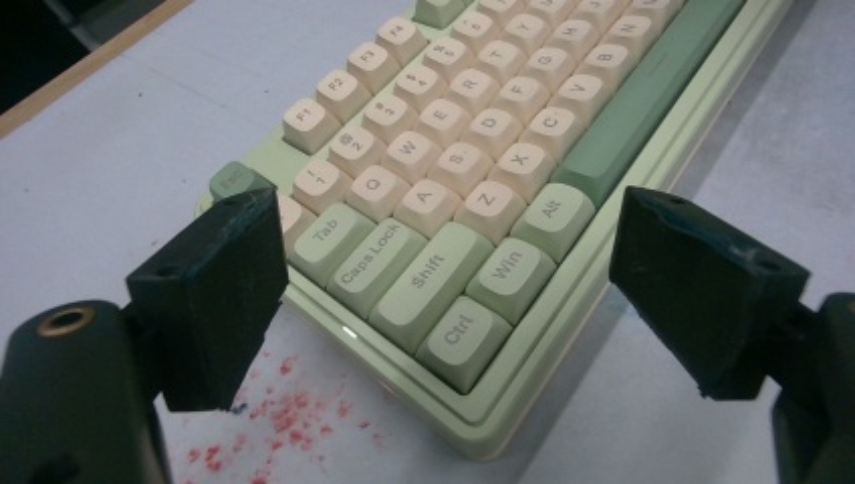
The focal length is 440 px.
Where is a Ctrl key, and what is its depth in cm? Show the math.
Position in the image: (460, 345)
Edge pixels: (439, 375), (488, 311)
Size in pixels = √((488 − 439)² + (375 − 311)²) = 81 px
Physical size ≈ 2.1 cm
Distance from the camera = focal length × physical size ÷ size in pixels = 440 × 2.1 ÷ 81 = 11.4 cm
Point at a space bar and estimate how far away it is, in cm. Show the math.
Position in the image: (597, 160)
Edge pixels: (630, 78), (671, 107)
Size in pixels = √((671 − 630)² + (107 − 78)²) = 50 px
Physical size ≈ 1.7 cm
Distance from the camera = focal length × physical size ÷ size in pixels = 440 × 1.7 ÷ 50 = 15.0 cm
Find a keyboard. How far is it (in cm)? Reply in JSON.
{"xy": [452, 160], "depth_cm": 15.0}
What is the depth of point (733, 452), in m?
0.112
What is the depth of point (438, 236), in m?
0.135
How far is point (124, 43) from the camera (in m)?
0.383
